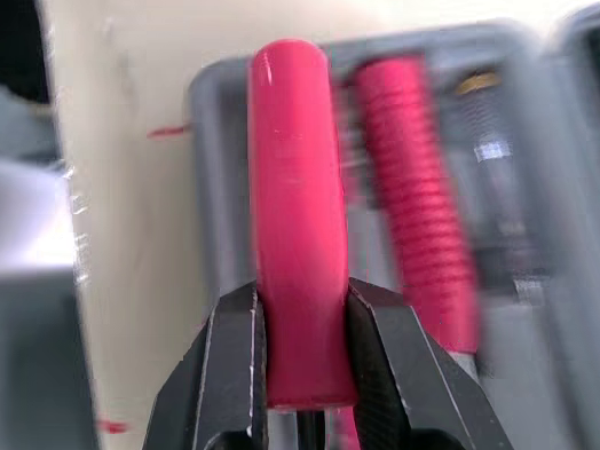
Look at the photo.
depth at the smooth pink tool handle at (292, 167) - 9.3 centimeters
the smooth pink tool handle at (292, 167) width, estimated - 1.9 centimeters
